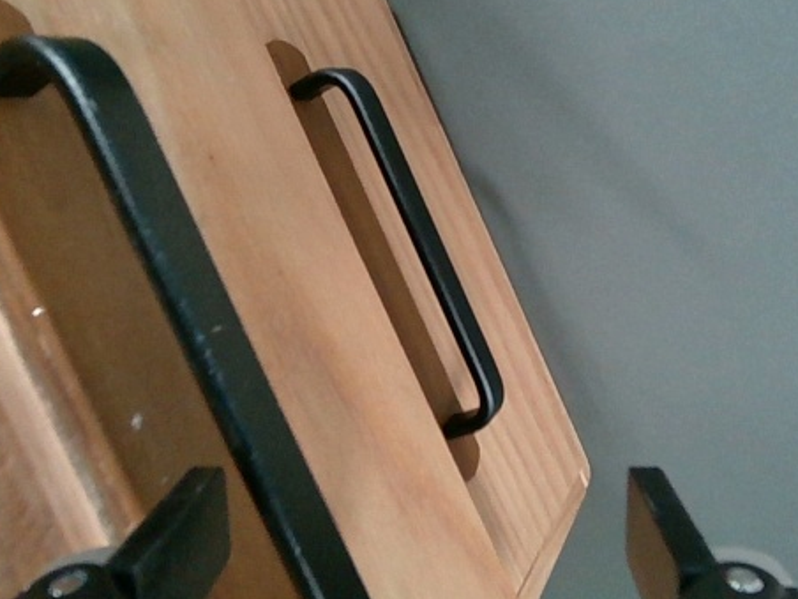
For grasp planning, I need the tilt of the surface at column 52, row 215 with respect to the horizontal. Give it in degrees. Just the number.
89
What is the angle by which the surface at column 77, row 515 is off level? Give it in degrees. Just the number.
56
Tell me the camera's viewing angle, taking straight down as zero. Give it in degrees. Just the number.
35
